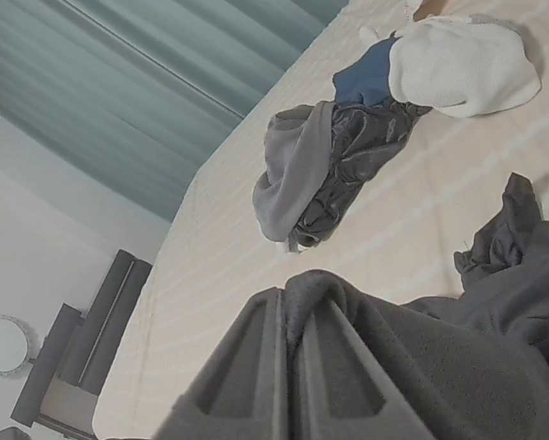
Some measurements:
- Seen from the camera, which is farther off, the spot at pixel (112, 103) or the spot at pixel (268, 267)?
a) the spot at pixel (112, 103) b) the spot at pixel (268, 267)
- a) the spot at pixel (112, 103)
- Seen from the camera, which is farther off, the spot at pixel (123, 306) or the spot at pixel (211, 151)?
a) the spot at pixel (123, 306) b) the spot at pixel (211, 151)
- a) the spot at pixel (123, 306)
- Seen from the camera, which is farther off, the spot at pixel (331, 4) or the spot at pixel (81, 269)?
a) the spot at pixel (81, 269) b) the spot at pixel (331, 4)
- a) the spot at pixel (81, 269)
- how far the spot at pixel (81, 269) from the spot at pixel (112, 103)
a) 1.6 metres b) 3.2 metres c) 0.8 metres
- a) 1.6 metres
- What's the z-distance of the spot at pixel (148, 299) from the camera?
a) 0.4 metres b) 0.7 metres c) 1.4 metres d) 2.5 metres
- c) 1.4 metres
